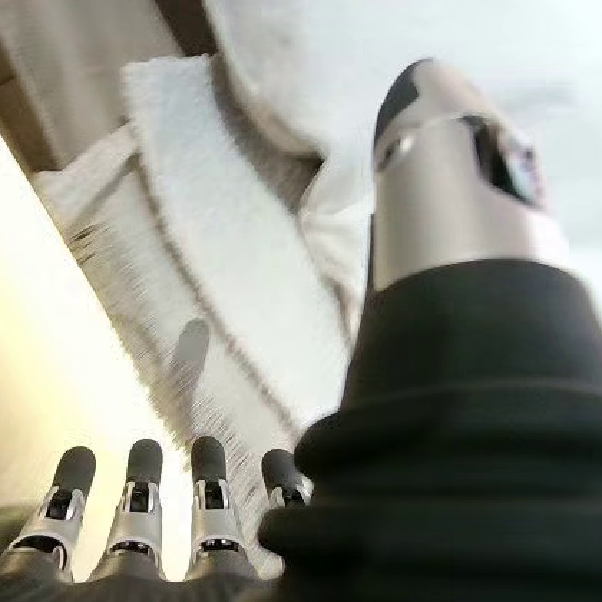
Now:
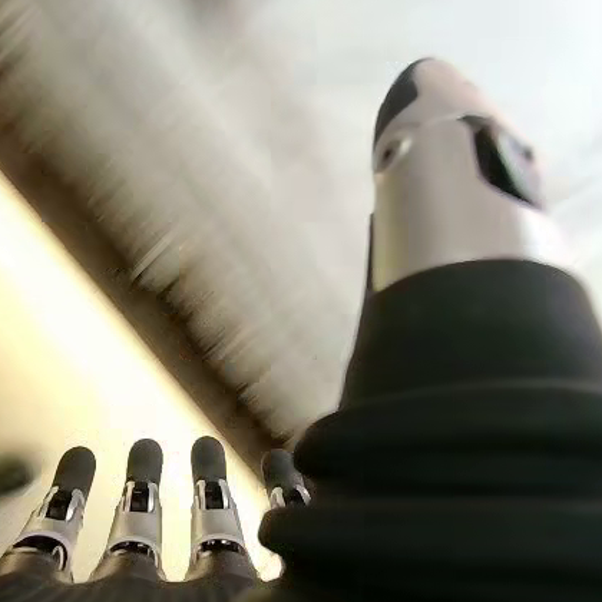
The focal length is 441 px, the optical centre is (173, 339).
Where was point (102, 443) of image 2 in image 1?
hidden
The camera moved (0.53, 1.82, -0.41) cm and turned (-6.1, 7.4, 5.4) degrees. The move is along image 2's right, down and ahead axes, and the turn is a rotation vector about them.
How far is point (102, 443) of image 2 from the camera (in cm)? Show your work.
In image 1: hidden, so can't triangulate
Estimated depth ≈ 59.1 cm
